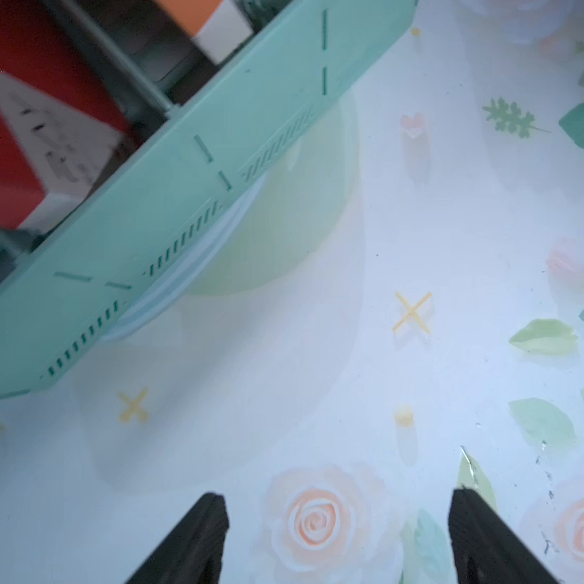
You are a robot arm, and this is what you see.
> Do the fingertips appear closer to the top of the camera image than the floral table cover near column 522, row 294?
no
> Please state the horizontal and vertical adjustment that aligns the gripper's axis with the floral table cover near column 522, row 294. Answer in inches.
4.5 in to the right and 0.8 in down
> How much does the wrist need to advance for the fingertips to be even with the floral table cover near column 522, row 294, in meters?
~0.136 m
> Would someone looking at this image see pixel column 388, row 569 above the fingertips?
no
